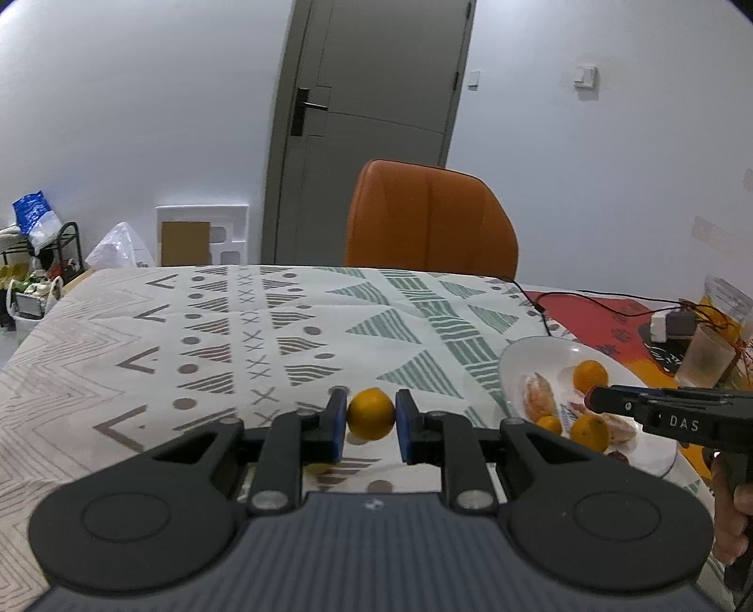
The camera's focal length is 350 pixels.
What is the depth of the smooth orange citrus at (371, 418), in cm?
14.1
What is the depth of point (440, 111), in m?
1.553
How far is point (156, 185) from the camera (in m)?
1.324
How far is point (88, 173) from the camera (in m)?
1.154
